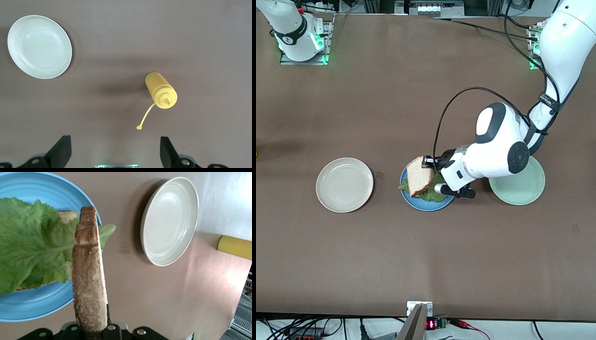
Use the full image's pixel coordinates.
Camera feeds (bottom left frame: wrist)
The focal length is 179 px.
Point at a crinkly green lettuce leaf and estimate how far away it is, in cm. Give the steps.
Location: (15, 243)
Edge pixels: (13, 291), (27, 204)
Size in pixels = sqrt((27 - 13)^2 + (291 - 204)^2) = 88 px
Actual size ≈ 10.3 cm
Depth = focal length * actual size / size in pixels = 179 * 10.3 / 88 = 21.0 cm
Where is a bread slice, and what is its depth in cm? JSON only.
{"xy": [67, 217], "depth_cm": 25.2}
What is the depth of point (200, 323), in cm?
80.9
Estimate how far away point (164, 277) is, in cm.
50.0
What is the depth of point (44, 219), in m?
0.215
